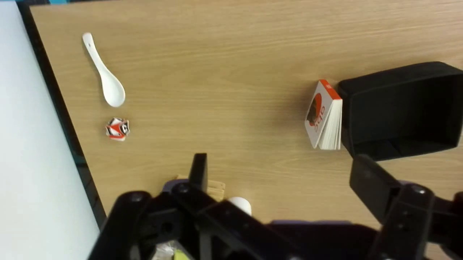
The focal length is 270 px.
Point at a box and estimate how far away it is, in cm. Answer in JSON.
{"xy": [401, 77], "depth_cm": 41.9}
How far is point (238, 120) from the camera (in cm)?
53.3
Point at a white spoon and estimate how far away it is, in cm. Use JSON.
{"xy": [104, 74], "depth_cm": 51.3}
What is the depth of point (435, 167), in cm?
54.5
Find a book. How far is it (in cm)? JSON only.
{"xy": [323, 117], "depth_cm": 41.5}
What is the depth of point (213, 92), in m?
0.511
